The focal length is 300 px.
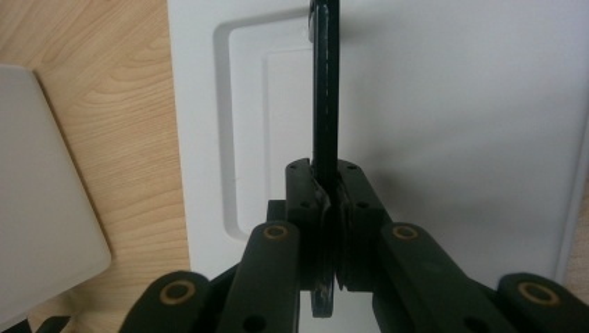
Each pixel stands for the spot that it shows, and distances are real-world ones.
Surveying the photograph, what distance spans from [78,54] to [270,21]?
21.1cm

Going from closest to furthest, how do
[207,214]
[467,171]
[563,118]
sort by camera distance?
[563,118] < [467,171] < [207,214]

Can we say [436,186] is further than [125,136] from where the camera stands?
No

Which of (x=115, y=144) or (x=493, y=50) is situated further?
(x=115, y=144)

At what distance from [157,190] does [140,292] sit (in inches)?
4.56

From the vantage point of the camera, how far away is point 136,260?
0.903 feet

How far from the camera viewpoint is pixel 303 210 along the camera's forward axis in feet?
0.25

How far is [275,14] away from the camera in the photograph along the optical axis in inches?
5.19

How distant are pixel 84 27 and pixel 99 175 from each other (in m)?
0.13

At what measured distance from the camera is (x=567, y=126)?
107 mm

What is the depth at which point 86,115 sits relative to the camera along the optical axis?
267mm

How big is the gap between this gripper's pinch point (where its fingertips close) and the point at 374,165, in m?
0.04

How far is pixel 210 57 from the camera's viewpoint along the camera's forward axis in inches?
5.92

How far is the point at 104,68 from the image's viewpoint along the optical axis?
9.46 inches

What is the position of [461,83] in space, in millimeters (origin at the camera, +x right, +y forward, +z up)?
(66, 118, 32)

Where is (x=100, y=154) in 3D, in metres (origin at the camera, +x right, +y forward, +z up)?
(-0.173, 0.269, 0.010)

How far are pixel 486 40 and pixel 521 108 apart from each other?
0.03 metres

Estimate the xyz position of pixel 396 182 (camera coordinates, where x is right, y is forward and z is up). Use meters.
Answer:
(0.048, 0.143, -0.008)

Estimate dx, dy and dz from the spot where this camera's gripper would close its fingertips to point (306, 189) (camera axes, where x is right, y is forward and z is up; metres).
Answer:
(-0.005, -0.026, 0.000)

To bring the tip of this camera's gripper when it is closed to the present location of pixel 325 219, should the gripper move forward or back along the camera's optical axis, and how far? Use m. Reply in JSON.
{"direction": "back", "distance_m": 0.031}

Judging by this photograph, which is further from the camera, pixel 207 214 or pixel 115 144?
pixel 115 144

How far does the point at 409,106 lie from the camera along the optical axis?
130 mm

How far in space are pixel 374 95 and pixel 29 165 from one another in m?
0.29

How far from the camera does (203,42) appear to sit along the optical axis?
0.15 meters

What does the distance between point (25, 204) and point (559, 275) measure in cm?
35.1

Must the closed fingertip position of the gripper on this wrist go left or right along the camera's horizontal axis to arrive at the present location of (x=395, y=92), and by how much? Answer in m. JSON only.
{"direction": "right", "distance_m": 0.035}

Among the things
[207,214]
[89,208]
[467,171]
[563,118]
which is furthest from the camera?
[89,208]
